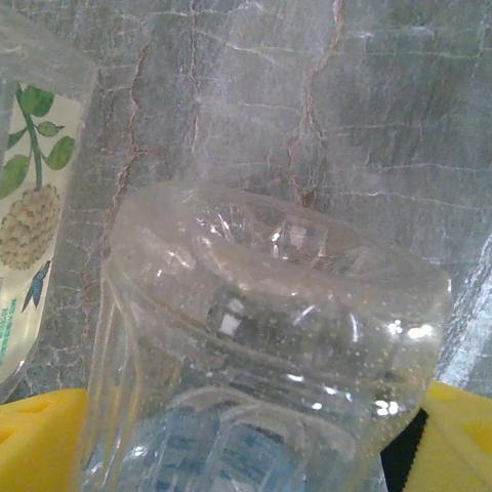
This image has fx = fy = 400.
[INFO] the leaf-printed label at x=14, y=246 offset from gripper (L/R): Left by 4.7 cm.
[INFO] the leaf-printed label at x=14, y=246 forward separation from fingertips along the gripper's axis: 0.9 cm.
